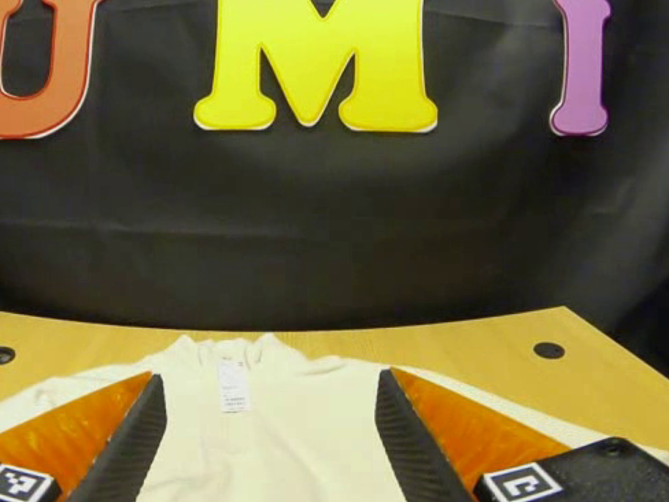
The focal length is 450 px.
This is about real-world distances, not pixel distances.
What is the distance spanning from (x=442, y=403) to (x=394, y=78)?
530mm

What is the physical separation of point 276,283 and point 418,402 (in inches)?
20.50

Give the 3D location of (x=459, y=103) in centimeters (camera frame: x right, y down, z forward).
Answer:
(18.6, -23.4, 58.1)

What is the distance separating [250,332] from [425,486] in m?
0.590

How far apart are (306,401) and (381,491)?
0.604 ft

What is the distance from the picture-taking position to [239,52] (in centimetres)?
50.6

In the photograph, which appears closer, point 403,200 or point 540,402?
point 540,402

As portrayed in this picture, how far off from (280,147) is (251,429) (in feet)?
1.305

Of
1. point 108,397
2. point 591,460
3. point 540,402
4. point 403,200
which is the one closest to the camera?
point 591,460

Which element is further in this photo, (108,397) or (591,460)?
(108,397)

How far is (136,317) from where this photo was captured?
637 millimetres

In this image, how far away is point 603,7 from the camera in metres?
0.535

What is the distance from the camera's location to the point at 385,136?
0.580 meters

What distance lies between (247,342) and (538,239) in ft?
1.664

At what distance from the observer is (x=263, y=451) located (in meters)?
0.384

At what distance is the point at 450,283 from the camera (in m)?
0.688

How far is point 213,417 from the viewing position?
451 mm

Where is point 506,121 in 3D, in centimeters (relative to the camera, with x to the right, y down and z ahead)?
(26.0, -20.8, 58.7)

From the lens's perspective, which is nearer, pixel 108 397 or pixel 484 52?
pixel 108 397

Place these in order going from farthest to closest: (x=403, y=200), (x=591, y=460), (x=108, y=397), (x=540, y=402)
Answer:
1. (x=403, y=200)
2. (x=540, y=402)
3. (x=108, y=397)
4. (x=591, y=460)

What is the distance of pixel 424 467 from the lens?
99 millimetres

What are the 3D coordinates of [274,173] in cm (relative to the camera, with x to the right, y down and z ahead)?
(-7.9, -11.7, 57.3)

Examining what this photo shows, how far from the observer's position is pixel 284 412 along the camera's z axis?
467 mm
